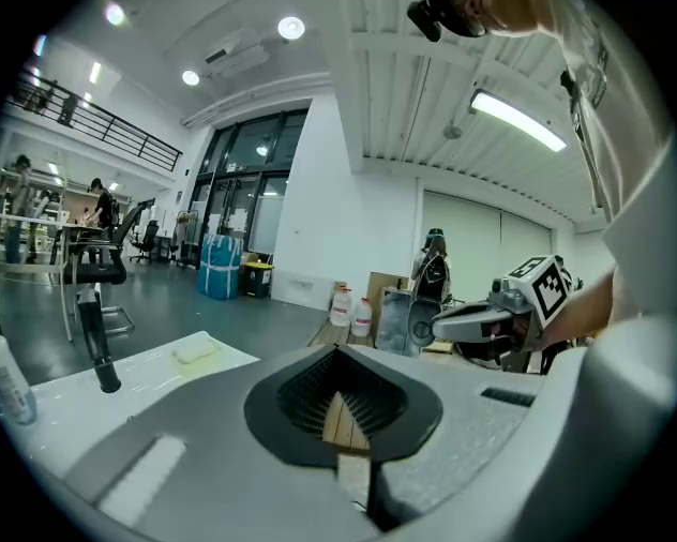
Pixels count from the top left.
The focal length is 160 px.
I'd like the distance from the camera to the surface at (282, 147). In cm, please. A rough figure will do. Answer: Approximately 328 centimetres.
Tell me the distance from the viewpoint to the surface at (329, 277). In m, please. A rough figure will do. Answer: Approximately 2.74 metres.
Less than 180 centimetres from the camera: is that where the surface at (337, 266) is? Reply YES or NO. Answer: NO.
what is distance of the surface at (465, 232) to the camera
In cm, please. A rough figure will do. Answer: Approximately 248 centimetres.
